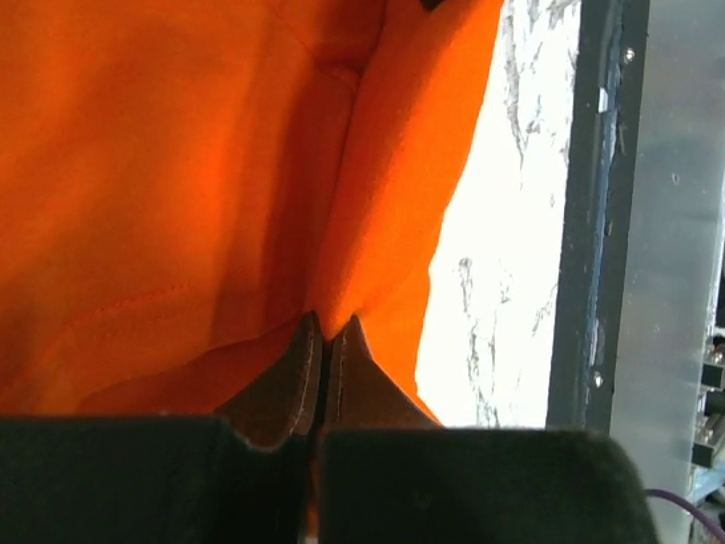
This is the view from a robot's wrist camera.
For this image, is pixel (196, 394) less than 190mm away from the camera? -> Yes
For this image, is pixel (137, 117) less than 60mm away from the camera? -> No
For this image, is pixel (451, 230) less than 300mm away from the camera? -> Yes
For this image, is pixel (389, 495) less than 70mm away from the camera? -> Yes
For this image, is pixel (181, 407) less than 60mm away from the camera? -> No
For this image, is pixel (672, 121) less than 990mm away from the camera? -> Yes
